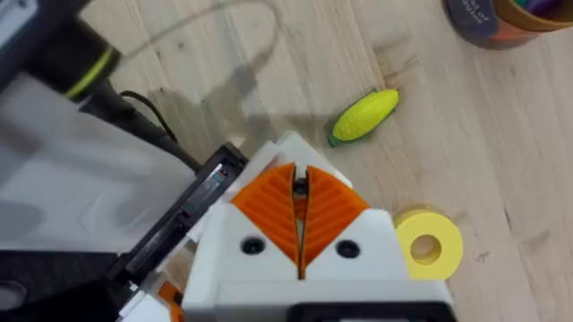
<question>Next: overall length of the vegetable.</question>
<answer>About 92mm, I think.</answer>
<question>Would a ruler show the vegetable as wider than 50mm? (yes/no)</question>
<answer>No.</answer>
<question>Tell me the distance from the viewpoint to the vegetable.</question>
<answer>I'd estimate 341mm.</answer>
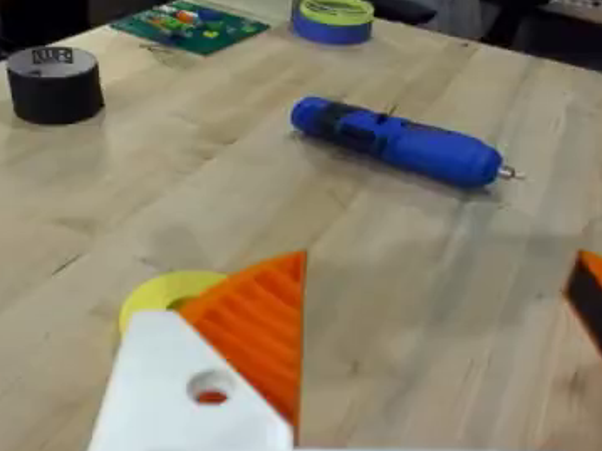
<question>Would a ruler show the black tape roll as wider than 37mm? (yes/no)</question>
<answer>Yes.</answer>
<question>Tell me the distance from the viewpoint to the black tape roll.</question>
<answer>I'd estimate 563mm.</answer>
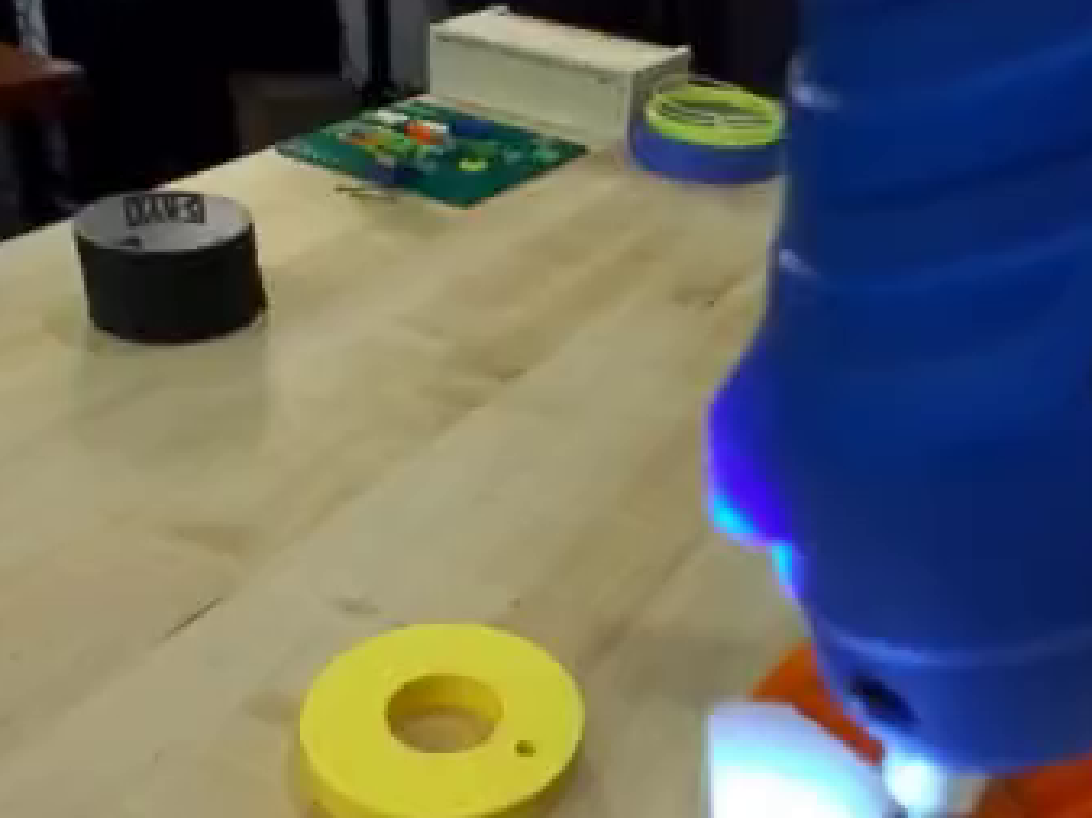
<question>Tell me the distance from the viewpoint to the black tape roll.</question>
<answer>I'd estimate 557mm.</answer>
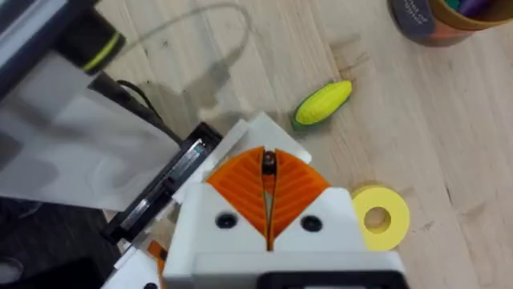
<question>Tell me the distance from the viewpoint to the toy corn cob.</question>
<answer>I'd estimate 355mm.</answer>
